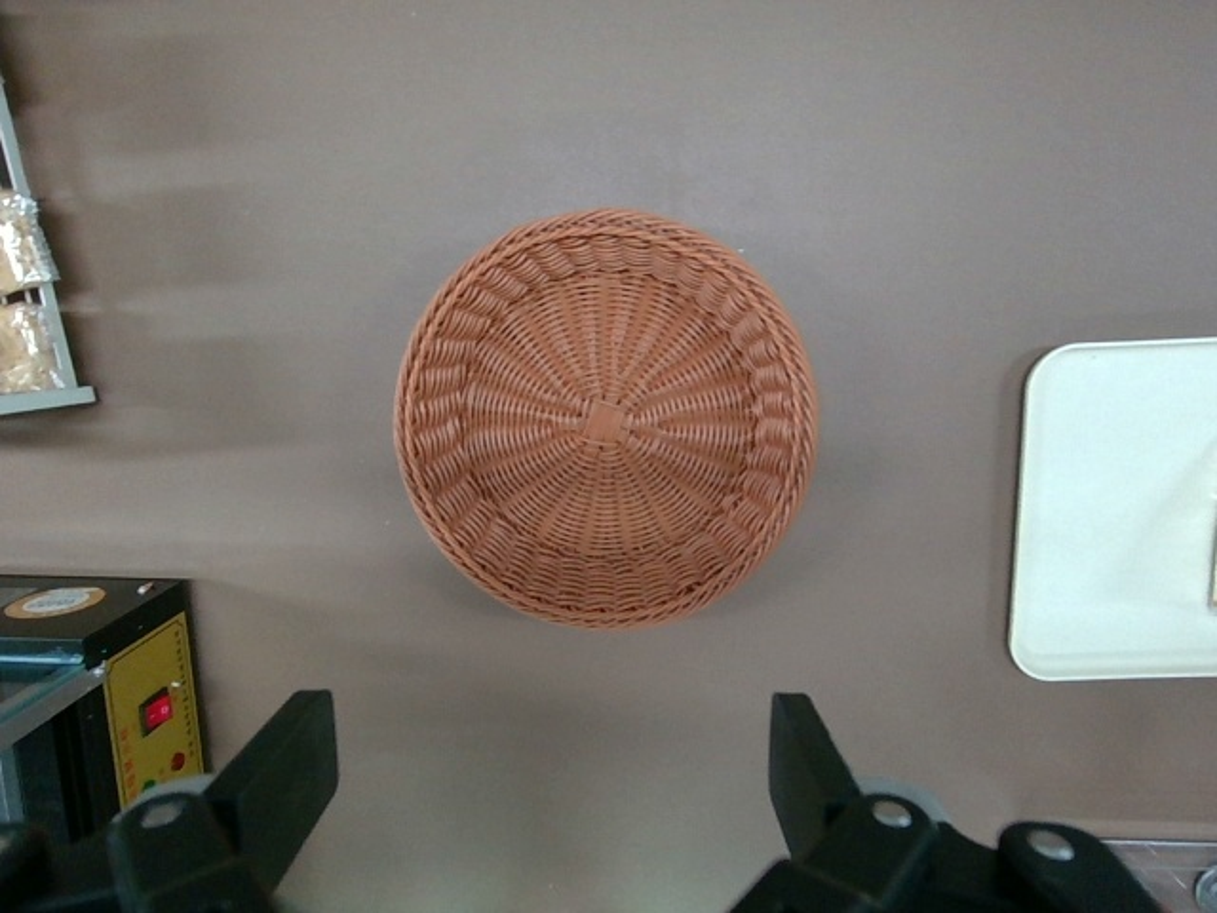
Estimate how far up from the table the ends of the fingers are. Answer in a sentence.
I'd estimate 16.2 inches.
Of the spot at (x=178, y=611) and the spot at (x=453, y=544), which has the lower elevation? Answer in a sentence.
It's the spot at (x=178, y=611).
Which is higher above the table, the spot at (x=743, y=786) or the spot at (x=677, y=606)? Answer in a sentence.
The spot at (x=677, y=606) is higher.
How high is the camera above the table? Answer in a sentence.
It's 22.1 inches up.
